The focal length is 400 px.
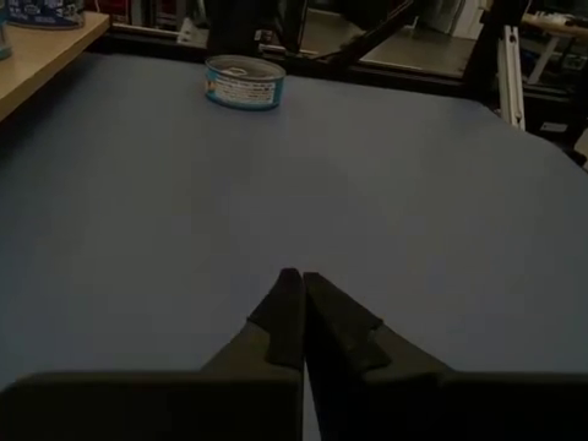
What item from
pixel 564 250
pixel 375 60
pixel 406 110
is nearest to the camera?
pixel 564 250

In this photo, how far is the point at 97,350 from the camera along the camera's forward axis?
0.15 meters

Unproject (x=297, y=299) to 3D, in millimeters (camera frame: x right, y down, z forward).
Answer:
(1, 17, 86)

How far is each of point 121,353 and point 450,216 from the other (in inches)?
9.62

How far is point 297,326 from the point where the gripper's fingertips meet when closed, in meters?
0.04

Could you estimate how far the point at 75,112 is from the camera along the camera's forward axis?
33.1cm

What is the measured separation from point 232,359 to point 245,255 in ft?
0.53

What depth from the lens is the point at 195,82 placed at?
45.0cm

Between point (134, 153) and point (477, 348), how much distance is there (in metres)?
0.26

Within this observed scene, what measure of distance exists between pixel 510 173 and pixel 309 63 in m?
0.30

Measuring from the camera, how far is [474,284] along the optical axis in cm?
24.0

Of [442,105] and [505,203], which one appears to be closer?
[505,203]

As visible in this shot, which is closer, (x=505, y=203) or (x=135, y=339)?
(x=135, y=339)

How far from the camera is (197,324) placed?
6.94 inches

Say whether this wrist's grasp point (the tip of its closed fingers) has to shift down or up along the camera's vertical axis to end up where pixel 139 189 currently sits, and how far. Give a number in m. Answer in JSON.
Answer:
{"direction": "up", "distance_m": 0.041}

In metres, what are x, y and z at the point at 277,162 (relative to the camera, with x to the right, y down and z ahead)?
(-0.014, -0.047, 0.322)

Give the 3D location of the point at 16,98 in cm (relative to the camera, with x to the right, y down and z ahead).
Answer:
(-17.8, -7.8, 24.3)

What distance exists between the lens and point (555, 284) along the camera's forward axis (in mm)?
256

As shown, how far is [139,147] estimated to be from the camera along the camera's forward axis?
30.1 centimetres

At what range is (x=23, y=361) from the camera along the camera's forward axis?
0.474 ft

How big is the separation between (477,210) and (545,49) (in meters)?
4.89

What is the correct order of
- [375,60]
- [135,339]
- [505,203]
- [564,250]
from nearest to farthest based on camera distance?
[135,339] < [564,250] < [505,203] < [375,60]

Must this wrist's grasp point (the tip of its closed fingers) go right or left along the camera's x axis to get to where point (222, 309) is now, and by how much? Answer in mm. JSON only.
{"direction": "left", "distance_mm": 38}

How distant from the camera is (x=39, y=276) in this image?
18.0 cm

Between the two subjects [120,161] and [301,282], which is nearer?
[301,282]

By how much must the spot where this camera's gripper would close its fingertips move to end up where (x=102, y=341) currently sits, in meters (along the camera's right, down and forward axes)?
(-0.083, 0.030, 0.049)

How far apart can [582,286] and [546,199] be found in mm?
124
